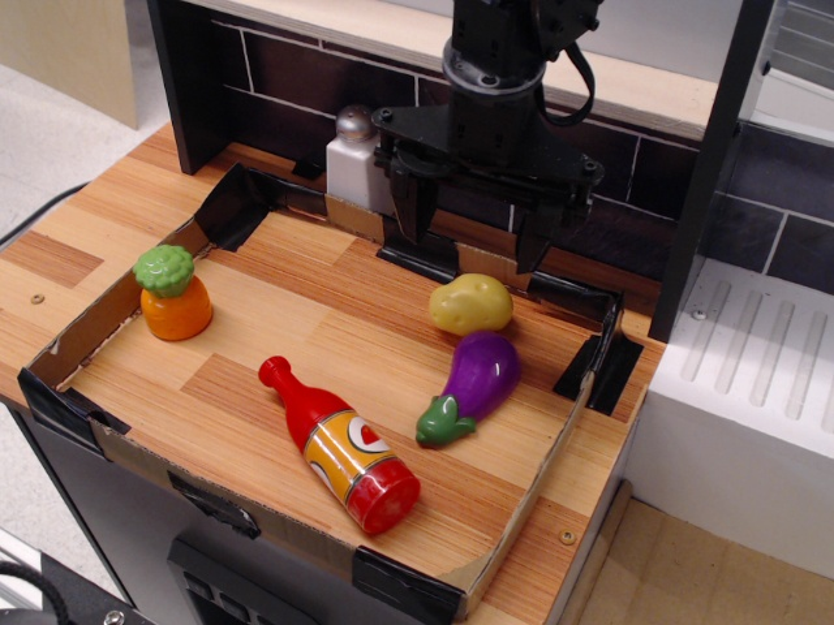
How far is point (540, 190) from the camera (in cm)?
34.9
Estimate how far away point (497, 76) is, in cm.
29.1
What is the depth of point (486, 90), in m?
0.291
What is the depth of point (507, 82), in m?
0.292
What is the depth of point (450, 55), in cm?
30.2
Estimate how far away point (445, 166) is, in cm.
35.6
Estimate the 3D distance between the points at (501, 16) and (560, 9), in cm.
2.1
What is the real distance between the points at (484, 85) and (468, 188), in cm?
7.1
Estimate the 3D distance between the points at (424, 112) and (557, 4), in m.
0.095
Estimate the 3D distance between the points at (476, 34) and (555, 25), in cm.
2.9
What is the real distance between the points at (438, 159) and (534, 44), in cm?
8.5
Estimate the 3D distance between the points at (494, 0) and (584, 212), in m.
0.110
